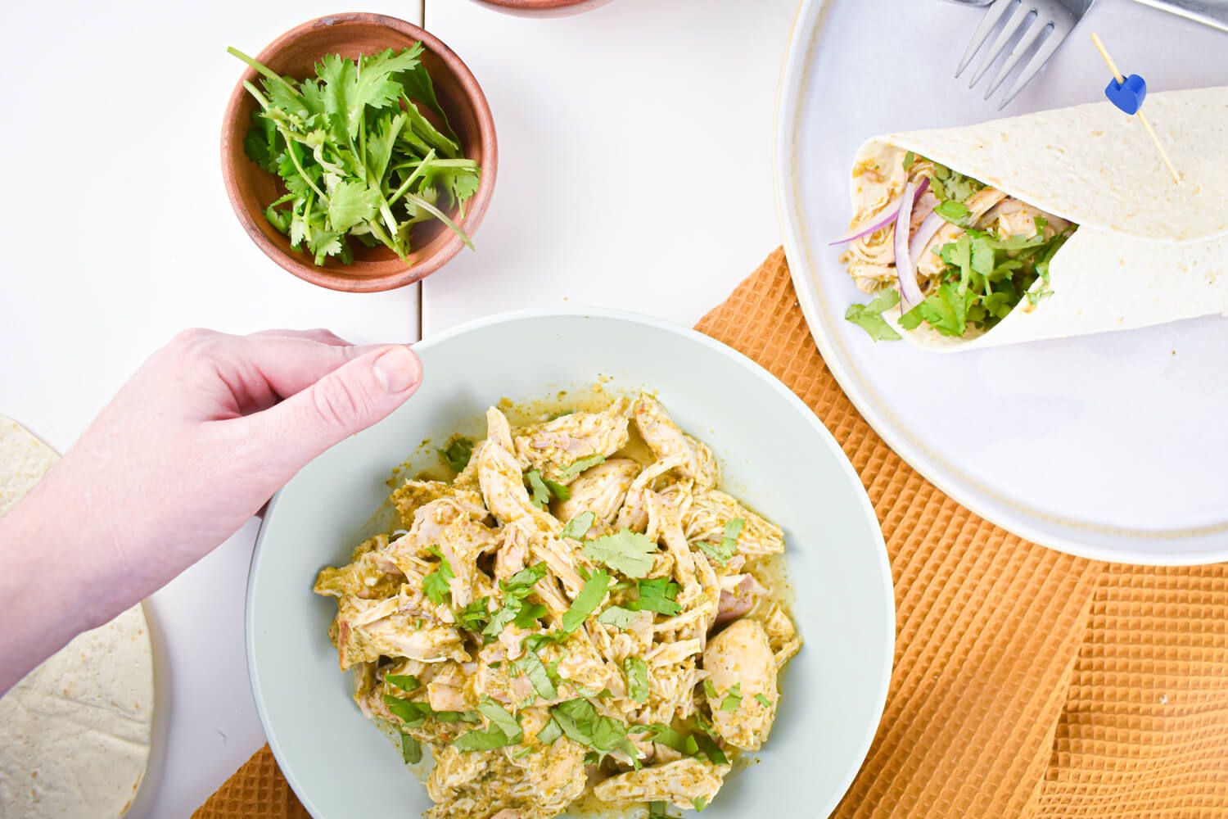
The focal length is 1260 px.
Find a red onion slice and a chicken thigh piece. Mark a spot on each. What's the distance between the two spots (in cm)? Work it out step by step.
Red onion slice: pixel (903, 251), depth ≈ 40.5 cm
Chicken thigh piece: pixel (665, 784), depth ≈ 40.5 cm
Offset across the image ≈ 18.7 cm
Depth offset = 40.5 − 40.5 = 0.0 cm
Distance = √(offset across the image² + depth offset²) = √(18.7² + 0.0²) = 18.7 cm
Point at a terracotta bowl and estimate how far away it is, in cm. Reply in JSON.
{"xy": [264, 183], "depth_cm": 40.4}
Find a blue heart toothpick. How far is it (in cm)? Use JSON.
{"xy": [1132, 102], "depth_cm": 38.2}
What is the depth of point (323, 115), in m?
0.385
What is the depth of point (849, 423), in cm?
42.9
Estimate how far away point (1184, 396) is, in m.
0.421
